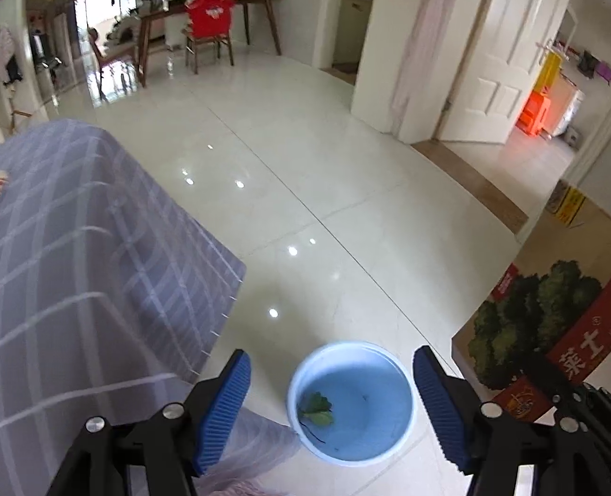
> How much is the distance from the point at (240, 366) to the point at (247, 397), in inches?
26.5 inches.
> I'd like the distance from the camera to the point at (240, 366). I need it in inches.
4.0 inches.
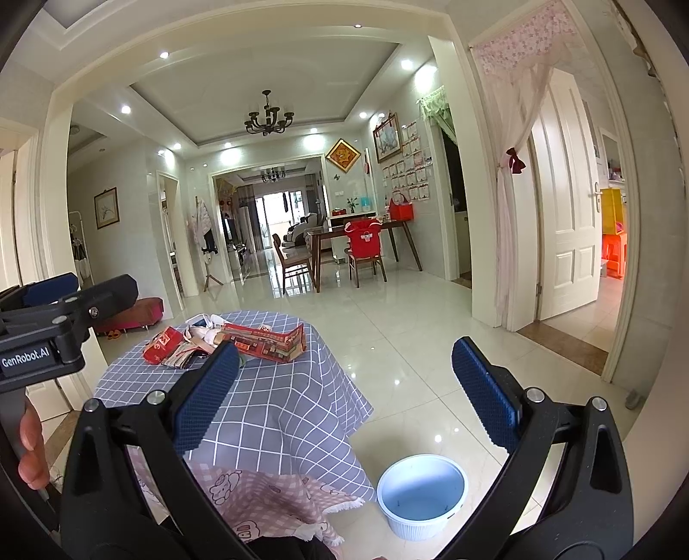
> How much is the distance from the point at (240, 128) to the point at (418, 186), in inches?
119.2 inches.
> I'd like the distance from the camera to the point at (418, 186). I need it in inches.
123.7 inches.
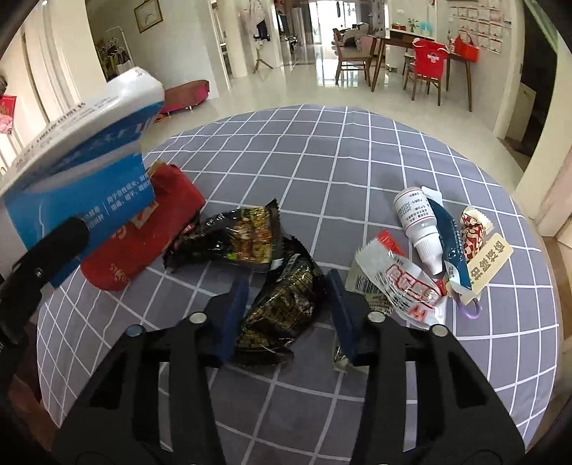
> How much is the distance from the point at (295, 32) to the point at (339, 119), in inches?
197.1 inches.
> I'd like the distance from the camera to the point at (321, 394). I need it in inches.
3.5 inches.
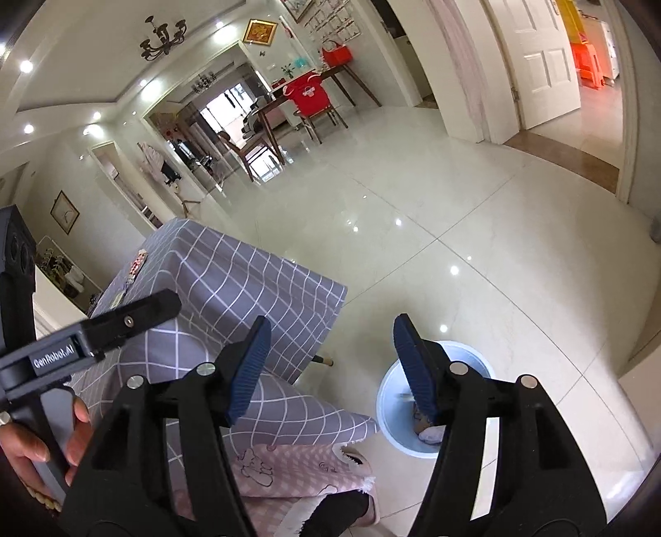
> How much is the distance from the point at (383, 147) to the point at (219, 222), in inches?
75.3 inches.
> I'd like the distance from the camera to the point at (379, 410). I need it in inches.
17.6 inches.
